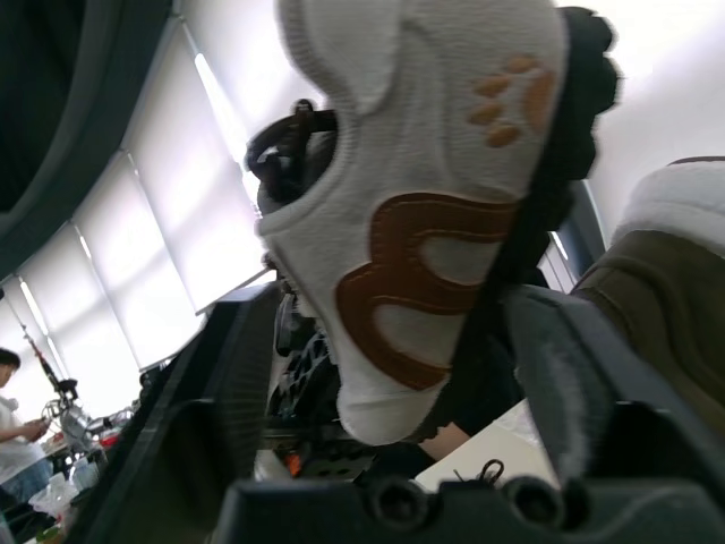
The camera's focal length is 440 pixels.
[request] Check whether the distance from the camera to the spot at (556, 83) is below 5 centimeters.
[reply] No.
[request] Is the camera more than 5 centimeters away from the spot at (583, 323)?
[reply] Yes.
[request] Figure out whether the spot at (185, 473) or the spot at (297, 230) is nearer the camera. Answer in a sentence.
[reply] Between the spot at (185, 473) and the spot at (297, 230), the nearer to the camera turns out to be the spot at (185, 473).
[request] Depth to the spot at (470, 197), please. Give it in cm. Answer in a sentence.
[reply] From the lens, the spot at (470, 197) is about 9.6 centimeters away.
